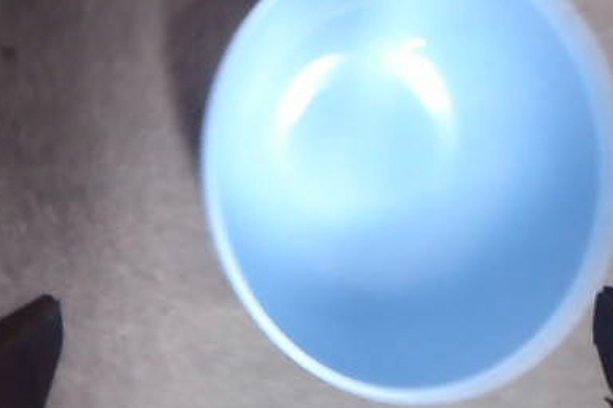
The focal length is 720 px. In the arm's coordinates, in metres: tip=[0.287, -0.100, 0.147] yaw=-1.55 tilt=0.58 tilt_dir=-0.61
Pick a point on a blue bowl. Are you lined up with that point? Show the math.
Blue bowl: pixel (412, 129)
Going straight down, the gripper lands at: (237, 277)
Error right in the image ≈ 0.074 m
Error up in the image ≈ 0.046 m
Image right, in the arm's axes = (cos(yaw), sin(yaw)) = (cos(-1.55), sin(-1.55)) = (0.021, -1.000)
Image up, in the arm's axes = (-sin(yaw), cos(yaw)) = (1.000, 0.021)
Move = error right · image right + error up · image up = 0.074 · (0.021, -1.000) + 0.046 · (1.000, 0.021) = (0.048, -0.073) m
New position = tip + move = (0.287, -0.100) + (0.048, -0.073) = (0.335, -0.173) m
Distance to move = √(0.048² + (-0.073)²) = 0.087 m
Lined up (within 0.02 m)? 0.087 ≥ 0.02, so no
